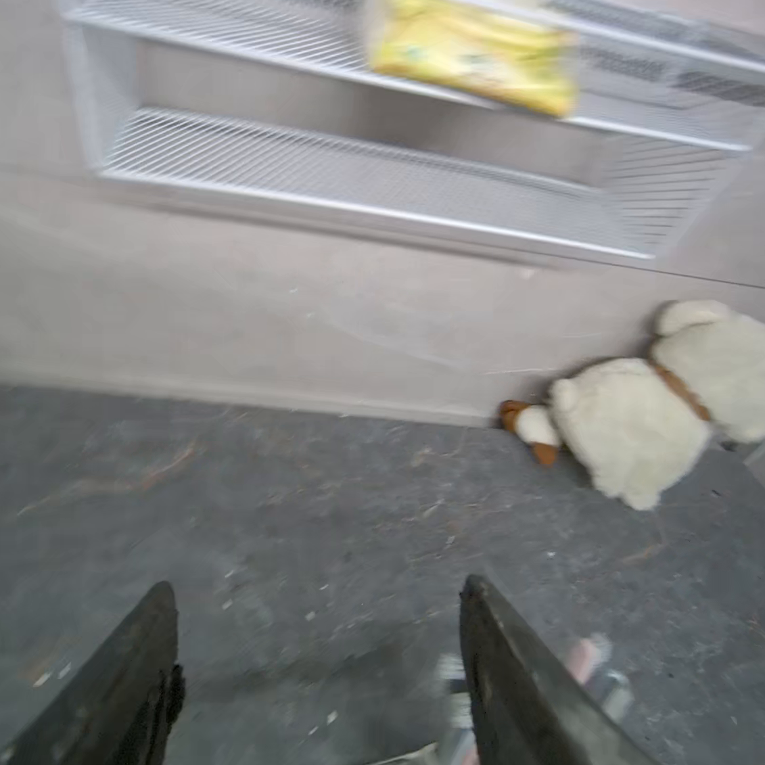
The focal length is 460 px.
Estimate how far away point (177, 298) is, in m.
0.509
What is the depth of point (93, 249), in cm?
46.7
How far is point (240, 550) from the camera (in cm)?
42.2
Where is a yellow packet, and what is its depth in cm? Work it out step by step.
Position in the image: (439, 42)
Endpoints: (373, 26), (569, 74)
Span in the image = sqrt((569 - 373)^2 + (74 - 26)^2) = 202 px
Actual span: about 11.7 cm
Distance from the camera = focal length * actual span / span in the image = 460 * 11.7 / 202 = 26.6 cm
